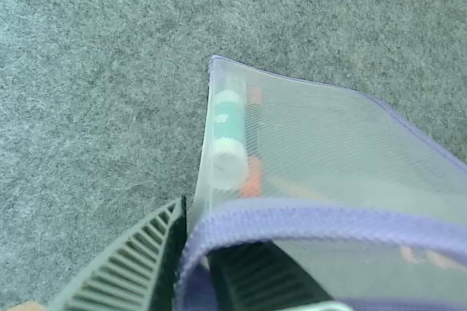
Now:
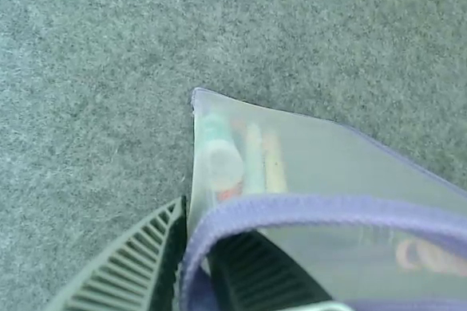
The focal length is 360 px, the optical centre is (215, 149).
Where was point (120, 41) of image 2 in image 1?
[136, 6]
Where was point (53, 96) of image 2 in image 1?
[70, 62]
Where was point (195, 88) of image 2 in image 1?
[212, 56]
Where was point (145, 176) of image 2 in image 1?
[164, 144]
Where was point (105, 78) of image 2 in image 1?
[121, 44]
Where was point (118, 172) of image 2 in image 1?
[137, 140]
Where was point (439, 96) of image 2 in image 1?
[461, 63]
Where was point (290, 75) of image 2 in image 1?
[308, 41]
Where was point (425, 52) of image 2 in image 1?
[446, 17]
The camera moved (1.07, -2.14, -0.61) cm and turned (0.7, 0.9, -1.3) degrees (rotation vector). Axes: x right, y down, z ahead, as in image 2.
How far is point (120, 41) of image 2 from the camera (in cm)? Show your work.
Match in image 1: (136, 6)
Lens distortion: small
Corrected for the turn = (136, 6) rotated by (-0.7, -0.9, 1.3) degrees = (134, 9)
Shift in y = 9 − 41 = -32 px
Pixels from centre = 9 − 149 = -140 px
Depth = (focal length × move down − pixels from centre × move ahead) ÷ shift = (360 × (-2.14) − (-140) × (-0.61)) ÷ (-32) = (-770.4 − 85.4) ÷ (-32) = -855.8 ÷ (-32) = 26.7 cm
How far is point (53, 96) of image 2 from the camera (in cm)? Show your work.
Match in image 1: (70, 62)
Lens distortion: small
Corrected for the turn = (70, 62) rotated by (-0.7, -0.9, 1.3) degrees = (66, 63)
Shift in y = 63 − 96 = -33 px
Pixels from centre = 63 − 149 = -86 px
Depth = (focal length × move down − pixels from centre × move ahead) ÷ shift = (360 × (-2.14) − (-86) × (-0.61)) ÷ (-33) = (-770.4 − 52.46) ÷ (-33) = -822.86 ÷ (-33) = 24.9 cm
